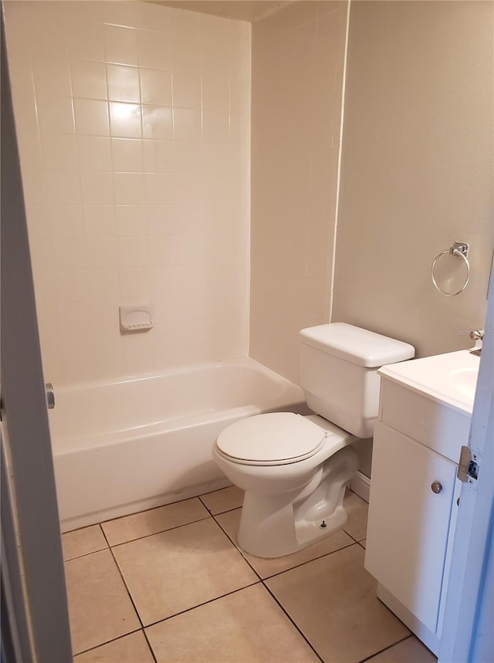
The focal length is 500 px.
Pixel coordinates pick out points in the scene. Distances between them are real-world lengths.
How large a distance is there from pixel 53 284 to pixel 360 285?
141 centimetres

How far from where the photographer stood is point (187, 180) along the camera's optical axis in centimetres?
252

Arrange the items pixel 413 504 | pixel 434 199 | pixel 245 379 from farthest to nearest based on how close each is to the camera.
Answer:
pixel 245 379, pixel 434 199, pixel 413 504

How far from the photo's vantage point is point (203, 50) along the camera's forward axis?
2398mm

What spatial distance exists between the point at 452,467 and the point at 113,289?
5.85 feet

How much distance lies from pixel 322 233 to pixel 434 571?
1.39 m

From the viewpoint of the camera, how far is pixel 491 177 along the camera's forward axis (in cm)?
147

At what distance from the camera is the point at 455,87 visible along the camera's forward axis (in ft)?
5.07

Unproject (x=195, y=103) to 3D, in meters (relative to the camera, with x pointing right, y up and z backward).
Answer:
(-0.25, 1.12, -2.45)

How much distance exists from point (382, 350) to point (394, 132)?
2.58 feet

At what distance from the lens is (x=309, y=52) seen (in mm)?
2117

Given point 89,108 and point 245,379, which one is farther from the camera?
point 245,379

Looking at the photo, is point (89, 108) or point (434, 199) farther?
point (89, 108)

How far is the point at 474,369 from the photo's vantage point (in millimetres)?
1424

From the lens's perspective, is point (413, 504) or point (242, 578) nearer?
point (413, 504)

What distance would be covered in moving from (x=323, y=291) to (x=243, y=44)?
132 centimetres

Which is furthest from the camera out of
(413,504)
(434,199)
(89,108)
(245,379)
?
(245,379)

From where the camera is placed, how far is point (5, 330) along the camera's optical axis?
0.69 m

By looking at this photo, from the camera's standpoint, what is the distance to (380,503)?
1506mm

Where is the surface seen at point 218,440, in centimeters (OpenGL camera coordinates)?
(-10, -40, -184)

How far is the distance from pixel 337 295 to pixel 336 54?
3.17 feet

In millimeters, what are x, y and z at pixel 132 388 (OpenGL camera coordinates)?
(-593, -296, -2582)

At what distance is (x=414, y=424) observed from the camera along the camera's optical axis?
135 centimetres
